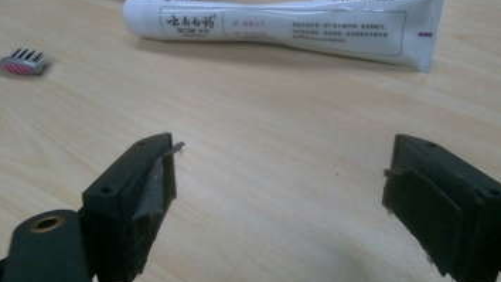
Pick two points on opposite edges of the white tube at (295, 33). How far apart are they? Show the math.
True size: about 17.6 cm
Endpoints: (157, 39), (437, 27)
Apparent size = sqrt((437 - 157)^2 + (39 - 27)^2) = 280 px
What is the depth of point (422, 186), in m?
0.080
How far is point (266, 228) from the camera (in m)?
0.139
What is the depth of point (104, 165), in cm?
16.7
